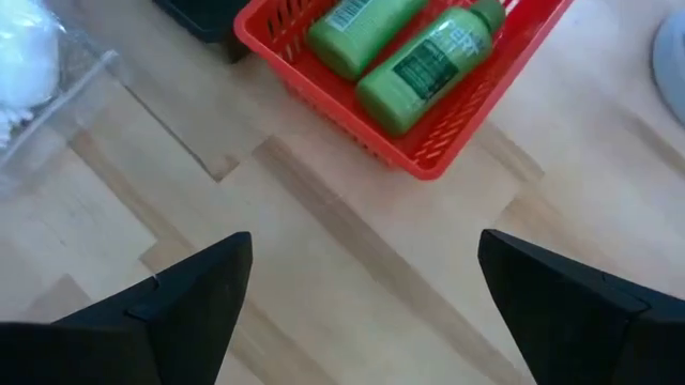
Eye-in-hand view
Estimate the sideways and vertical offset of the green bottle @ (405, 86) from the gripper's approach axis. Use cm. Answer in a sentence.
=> To center the green bottle @ (405, 86) on the tool axis, the gripper moves 2.4cm to the right and 4.3cm up.
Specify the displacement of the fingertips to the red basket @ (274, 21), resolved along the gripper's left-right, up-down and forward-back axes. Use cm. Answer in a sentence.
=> For the tool tip to get to the red basket, move it 4.2cm to the left, 7.3cm up and 9.2cm forward.
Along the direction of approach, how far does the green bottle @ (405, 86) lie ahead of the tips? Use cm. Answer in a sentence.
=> For the fingertips to be even with the green bottle @ (405, 86), the arm must advance 9.6cm.
